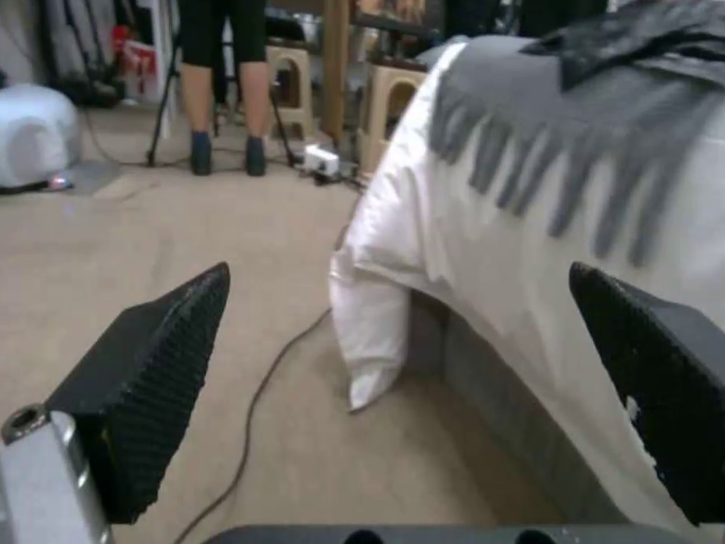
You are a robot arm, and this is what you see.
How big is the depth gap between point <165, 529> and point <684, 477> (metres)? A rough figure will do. 0.48 m
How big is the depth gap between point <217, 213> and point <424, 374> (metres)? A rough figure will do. 0.58 m
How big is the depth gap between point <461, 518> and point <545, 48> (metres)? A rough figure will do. 0.14 m
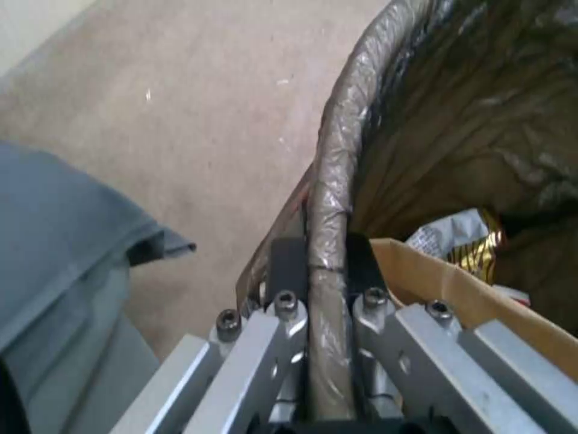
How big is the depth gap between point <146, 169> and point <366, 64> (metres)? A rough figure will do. 0.53 m
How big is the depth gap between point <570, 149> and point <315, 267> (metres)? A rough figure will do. 0.09 m
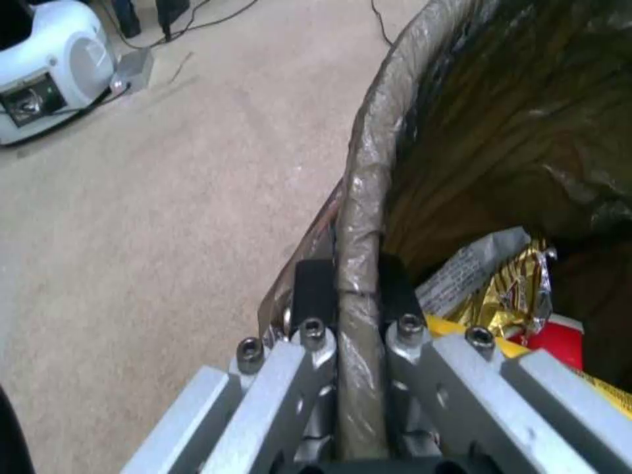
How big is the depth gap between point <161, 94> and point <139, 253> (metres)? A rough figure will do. 0.43 m
